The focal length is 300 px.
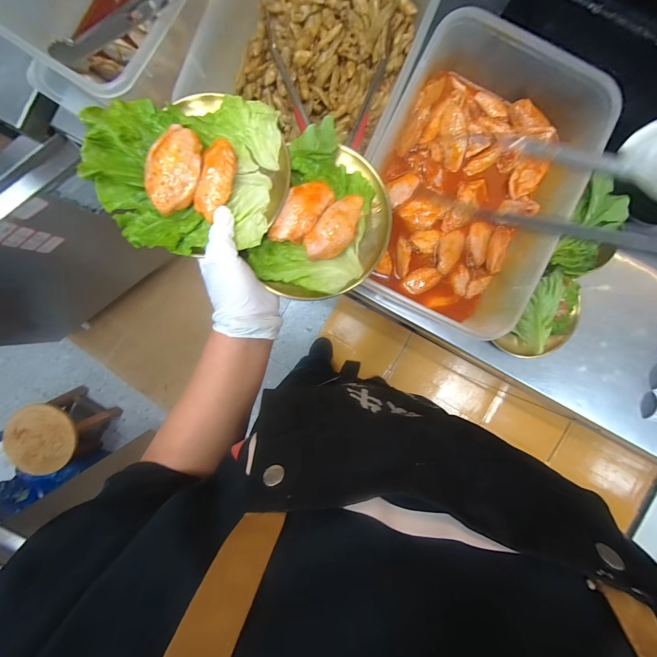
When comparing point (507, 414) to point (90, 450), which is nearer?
point (90, 450)

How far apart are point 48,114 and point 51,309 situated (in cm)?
100.8

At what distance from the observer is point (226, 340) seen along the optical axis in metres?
0.283

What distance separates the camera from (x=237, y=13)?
39.7cm

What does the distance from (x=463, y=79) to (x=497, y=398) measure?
1260 mm

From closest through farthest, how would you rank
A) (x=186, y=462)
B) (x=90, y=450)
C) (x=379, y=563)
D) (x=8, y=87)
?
(x=379, y=563), (x=186, y=462), (x=8, y=87), (x=90, y=450)

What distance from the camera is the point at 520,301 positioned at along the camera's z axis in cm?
37.0

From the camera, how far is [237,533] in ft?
0.506

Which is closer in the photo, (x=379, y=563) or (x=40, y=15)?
(x=379, y=563)

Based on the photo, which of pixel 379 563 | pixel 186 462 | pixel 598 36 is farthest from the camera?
pixel 598 36

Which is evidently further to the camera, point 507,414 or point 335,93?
point 507,414

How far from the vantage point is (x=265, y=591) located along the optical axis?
0.444 ft

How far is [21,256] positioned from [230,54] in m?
1.020

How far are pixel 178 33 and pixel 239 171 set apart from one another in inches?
13.19

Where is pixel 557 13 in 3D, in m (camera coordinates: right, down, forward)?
(0.297, -0.409, 0.390)

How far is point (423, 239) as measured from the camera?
438 millimetres

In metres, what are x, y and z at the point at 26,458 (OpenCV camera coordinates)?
(-1.060, 0.457, 1.053)

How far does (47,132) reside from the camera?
0.505 m

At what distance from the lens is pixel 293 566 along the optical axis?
14.4cm

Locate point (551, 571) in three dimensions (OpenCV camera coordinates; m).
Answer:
(0.112, 0.122, 0.151)

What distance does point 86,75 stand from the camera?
43.4 centimetres

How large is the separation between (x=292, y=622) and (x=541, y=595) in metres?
0.118

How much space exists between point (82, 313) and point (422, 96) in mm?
1562
